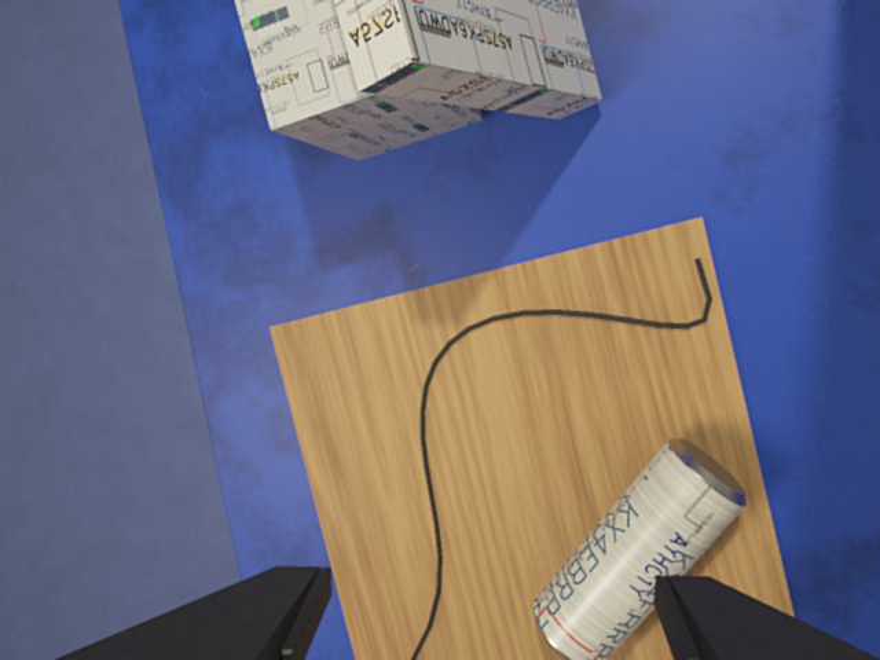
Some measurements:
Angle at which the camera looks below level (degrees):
72 degrees
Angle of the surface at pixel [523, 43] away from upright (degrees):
22 degrees
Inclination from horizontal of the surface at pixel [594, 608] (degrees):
8 degrees
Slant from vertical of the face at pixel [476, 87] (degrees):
0 degrees
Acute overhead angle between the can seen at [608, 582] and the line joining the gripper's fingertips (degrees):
55 degrees
